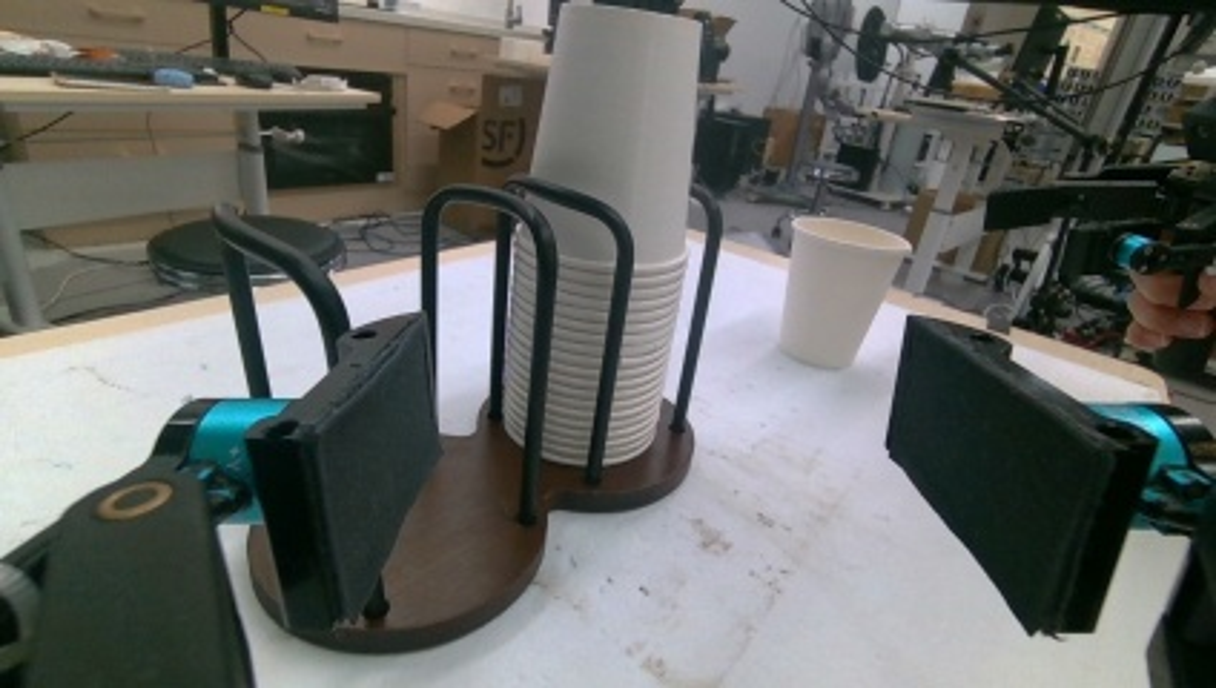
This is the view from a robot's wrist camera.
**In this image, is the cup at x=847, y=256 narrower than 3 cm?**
no

